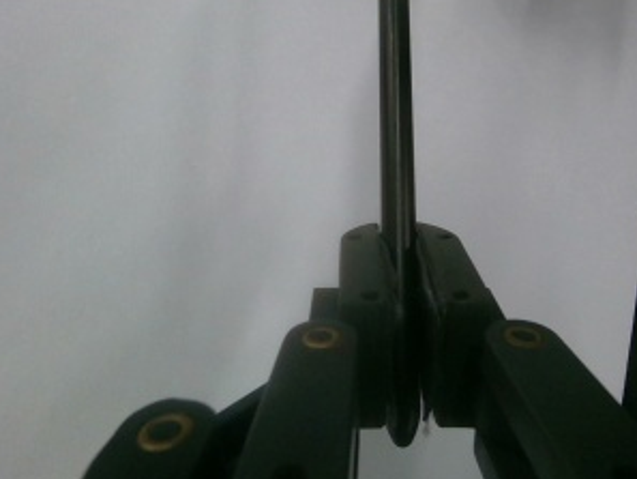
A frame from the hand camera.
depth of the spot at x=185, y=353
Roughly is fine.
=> around 6 inches
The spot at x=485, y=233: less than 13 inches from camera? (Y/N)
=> Y
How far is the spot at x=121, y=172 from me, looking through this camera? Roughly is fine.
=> around 6 inches
